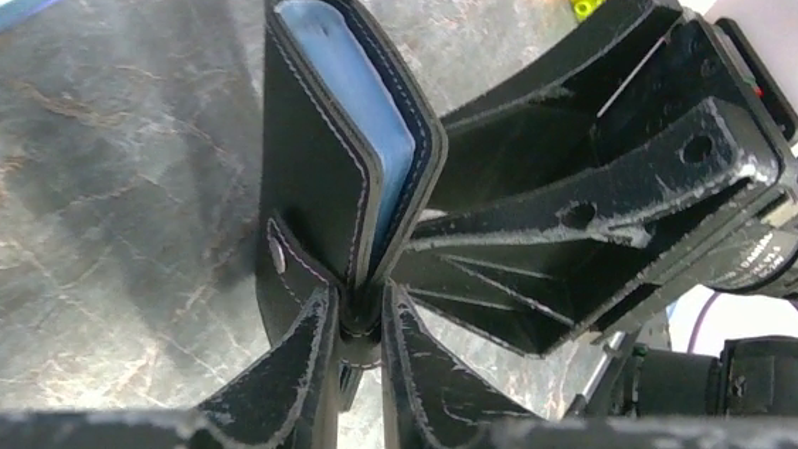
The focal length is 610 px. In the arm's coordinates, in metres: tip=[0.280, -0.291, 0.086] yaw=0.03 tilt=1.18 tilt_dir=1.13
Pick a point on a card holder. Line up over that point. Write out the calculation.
Card holder: pixel (304, 163)
Where the gripper would land: (190, 293)
Offset right in the picture ≈ -0.018 m (measured parallel to the ground, though from here the point appears right of the landing spot)
Offset up in the picture ≈ 0.031 m
Picture right, in the arm's axes = (cos(yaw), sin(yaw)) = (cos(0.03), sin(0.03)) = (1.000, 0.030)
Picture up, in the arm's axes = (-sin(yaw), cos(yaw)) = (-0.030, 1.000)
Move = offset right · picture right + offset up · picture up = -0.018 · (1.000, 0.030) + 0.031 · (-0.030, 1.000) = (-0.019, 0.030) m
New position = tip + move = (0.280, -0.291) + (-0.019, 0.030) = (0.261, -0.261) m
Length of the move = √((-0.019)² + 0.030²) = 0.036 m
Lined up before moving (within 0.02 m)? 0.036 ≥ 0.02, so no
